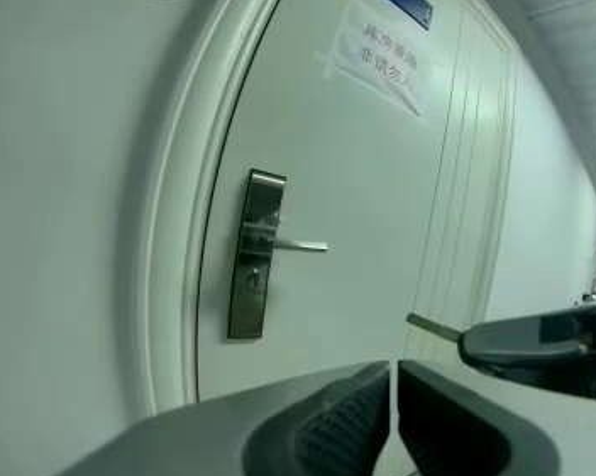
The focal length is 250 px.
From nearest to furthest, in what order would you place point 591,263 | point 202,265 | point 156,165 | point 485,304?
1. point 156,165
2. point 202,265
3. point 485,304
4. point 591,263

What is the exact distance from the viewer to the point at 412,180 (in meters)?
0.629

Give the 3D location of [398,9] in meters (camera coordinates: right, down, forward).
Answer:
(0.227, -0.655, 0.541)

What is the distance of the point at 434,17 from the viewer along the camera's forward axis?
1.915 ft

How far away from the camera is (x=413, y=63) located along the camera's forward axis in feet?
1.910

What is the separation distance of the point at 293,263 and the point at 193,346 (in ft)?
0.847

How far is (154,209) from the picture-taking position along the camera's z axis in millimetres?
433

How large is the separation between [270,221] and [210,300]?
0.188m

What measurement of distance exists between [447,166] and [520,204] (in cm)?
58.9

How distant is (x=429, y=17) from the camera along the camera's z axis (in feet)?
1.881

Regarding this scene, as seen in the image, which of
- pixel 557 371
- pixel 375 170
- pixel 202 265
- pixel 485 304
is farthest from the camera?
pixel 485 304

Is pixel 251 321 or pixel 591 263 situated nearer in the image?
pixel 251 321

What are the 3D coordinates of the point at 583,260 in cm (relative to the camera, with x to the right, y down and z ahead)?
(293.4, 24.9, 157.9)

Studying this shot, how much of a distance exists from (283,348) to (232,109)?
0.496 m

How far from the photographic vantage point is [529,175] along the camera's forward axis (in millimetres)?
879

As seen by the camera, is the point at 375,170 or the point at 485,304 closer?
the point at 375,170

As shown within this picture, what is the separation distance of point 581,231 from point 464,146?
223.7cm

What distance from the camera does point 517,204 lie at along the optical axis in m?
0.849

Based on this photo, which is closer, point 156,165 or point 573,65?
point 156,165

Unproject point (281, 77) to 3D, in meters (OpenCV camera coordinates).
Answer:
(-0.050, -0.323, 0.489)

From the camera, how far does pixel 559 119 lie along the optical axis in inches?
40.05

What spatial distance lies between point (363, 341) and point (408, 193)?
41.7cm

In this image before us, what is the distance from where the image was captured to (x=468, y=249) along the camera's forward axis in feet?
2.455
